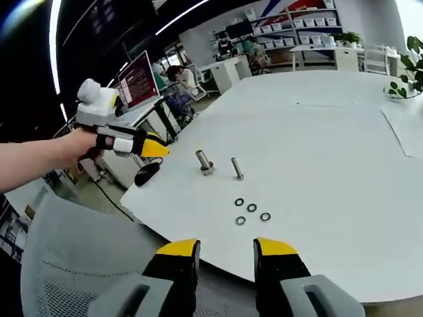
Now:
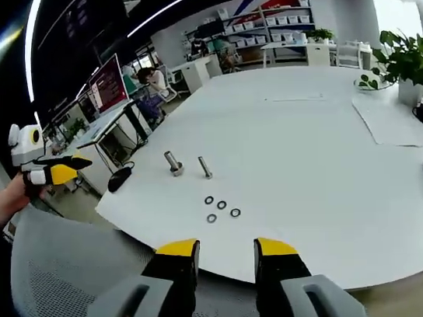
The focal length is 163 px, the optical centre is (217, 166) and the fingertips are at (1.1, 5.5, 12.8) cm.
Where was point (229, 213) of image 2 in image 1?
[258, 217]
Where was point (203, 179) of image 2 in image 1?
[234, 180]
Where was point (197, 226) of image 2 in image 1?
[224, 227]
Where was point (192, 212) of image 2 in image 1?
[220, 213]
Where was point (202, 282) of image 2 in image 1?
[222, 283]
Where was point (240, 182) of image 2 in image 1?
[271, 186]
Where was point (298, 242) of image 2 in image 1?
[316, 251]
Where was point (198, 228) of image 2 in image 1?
[226, 229]
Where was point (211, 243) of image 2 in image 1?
[237, 245]
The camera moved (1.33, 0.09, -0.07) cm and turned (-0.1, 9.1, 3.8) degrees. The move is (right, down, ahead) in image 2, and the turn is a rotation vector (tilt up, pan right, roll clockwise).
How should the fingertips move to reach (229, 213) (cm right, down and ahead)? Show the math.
Match in image 1: (258, 217)
Lens distortion: small
With the camera's turn undone = (258, 217) rotated by (0.1, -9.1, -3.8) degrees = (234, 213)
Shift in x = 234 - 229 = 5 px, too small to triangulate
Depth ≈ 29.0 cm
Right of the camera ≈ 2.1 cm
Down from the camera ≈ 8.8 cm
Offset = (right, down, depth) - fingertips = (2.1, 8.8, 29.0) - (1.1, 5.5, 12.8) = (1.0, 3.3, 16.2) cm
Would the fingertips close on that exact spot? no
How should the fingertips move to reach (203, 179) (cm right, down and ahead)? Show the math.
Match in image 1: (234, 180)
Lens distortion: small
With the camera's turn undone = (234, 180) rotated by (0.1, -9.1, -3.8) degrees = (209, 179)
Shift in x = 209 - 203 = 6 px, too small to triangulate
Depth ≈ 37.7 cm
Right of the camera ≈ -3.4 cm
Down from the camera ≈ 3.0 cm
Offset = (right, down, depth) - fingertips = (-3.4, 3.0, 37.7) - (1.1, 5.5, 12.8) = (-4.5, -2.5, 24.9) cm
Would the fingertips close on that exact spot? no
